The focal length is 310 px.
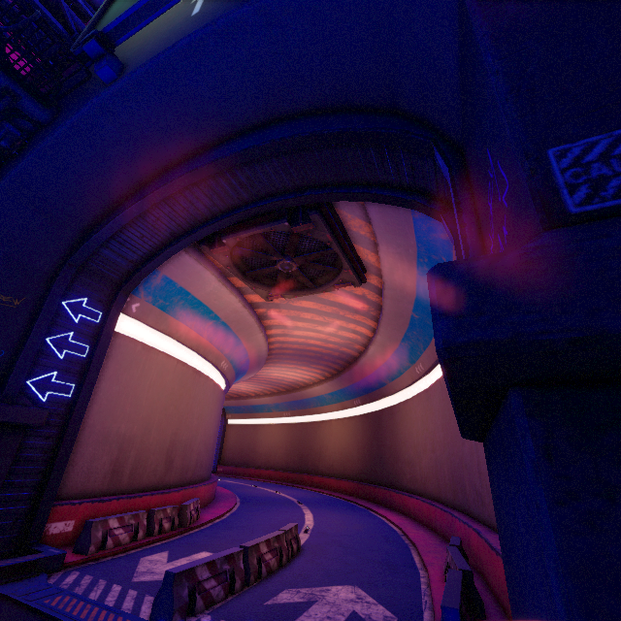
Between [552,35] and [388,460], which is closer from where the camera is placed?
[552,35]

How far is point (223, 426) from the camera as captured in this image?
5259cm

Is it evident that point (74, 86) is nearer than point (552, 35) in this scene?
No

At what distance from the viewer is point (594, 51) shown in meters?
2.44

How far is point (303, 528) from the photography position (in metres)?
15.8

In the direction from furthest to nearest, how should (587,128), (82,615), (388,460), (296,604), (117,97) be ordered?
1. (388,460)
2. (117,97)
3. (296,604)
4. (82,615)
5. (587,128)

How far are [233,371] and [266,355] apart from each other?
3.13m

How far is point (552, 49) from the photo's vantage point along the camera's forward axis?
8.60 ft

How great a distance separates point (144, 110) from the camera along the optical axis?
355 inches

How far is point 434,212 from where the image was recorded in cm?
808

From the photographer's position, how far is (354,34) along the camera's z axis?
6.00m

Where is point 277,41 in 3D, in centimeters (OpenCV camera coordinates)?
(-75, -605, 698)

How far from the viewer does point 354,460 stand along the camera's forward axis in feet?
106

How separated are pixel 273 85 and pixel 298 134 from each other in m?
1.30

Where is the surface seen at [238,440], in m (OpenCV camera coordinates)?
(-11.87, 21.28, 51.00)

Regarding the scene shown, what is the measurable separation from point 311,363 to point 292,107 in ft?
85.4

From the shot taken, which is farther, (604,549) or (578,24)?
(578,24)

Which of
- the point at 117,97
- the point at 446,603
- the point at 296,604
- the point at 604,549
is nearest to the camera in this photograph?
the point at 604,549

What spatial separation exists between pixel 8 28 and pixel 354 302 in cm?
1632

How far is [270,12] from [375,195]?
477 centimetres

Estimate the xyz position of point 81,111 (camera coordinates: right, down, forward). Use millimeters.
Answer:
(-6542, -5684, 8852)

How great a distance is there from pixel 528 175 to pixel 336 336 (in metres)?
22.4

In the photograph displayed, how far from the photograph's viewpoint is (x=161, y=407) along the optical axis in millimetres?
15570
